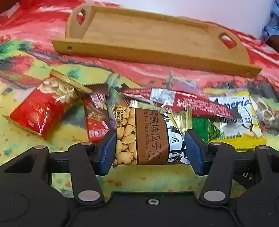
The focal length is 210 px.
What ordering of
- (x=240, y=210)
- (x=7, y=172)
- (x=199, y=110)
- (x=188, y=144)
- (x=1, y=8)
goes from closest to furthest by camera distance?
(x=240, y=210) → (x=7, y=172) → (x=188, y=144) → (x=199, y=110) → (x=1, y=8)

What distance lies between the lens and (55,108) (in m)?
0.209

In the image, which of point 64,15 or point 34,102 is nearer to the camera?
point 34,102

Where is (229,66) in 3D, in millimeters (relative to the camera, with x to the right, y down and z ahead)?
(161, -81, 352)

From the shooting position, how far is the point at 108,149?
0.384 ft

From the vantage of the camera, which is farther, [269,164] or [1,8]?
[1,8]

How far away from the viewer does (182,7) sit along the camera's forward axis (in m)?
0.701

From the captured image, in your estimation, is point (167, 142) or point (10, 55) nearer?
point (167, 142)

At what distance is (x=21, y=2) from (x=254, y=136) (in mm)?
711

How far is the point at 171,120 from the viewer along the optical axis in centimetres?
16.3

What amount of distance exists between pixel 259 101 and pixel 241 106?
0.063 m

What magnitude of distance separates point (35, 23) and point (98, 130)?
1.188ft

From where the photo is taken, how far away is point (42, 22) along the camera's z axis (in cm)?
42.8

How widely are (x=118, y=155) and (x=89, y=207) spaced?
8.2 cm

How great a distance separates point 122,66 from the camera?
322 millimetres

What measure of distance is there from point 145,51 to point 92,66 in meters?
0.086

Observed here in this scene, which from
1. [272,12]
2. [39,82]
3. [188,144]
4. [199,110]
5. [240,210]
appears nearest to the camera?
[240,210]

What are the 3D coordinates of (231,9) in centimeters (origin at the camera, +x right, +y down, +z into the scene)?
(35.4, -39.1, 69.3)

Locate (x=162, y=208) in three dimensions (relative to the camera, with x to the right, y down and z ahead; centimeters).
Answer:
(0.7, 2.9, 6.1)

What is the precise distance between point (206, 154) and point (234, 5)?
78.8cm

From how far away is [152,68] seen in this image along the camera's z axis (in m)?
0.335

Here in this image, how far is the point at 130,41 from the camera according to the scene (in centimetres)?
38.3

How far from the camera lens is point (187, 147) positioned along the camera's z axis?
134mm
